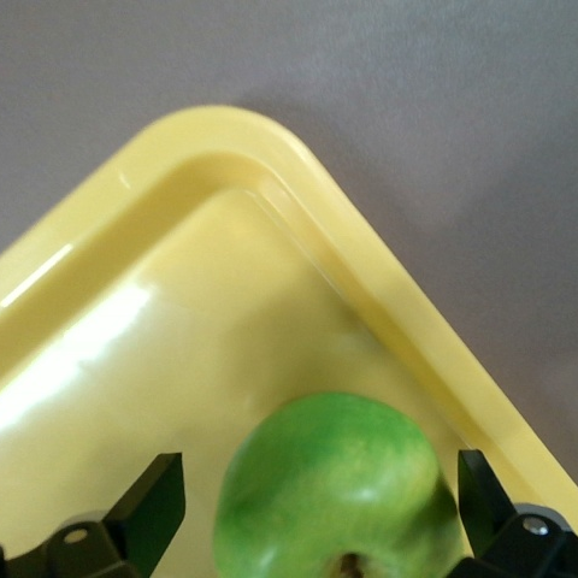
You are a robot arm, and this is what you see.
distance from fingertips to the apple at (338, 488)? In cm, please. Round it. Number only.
4
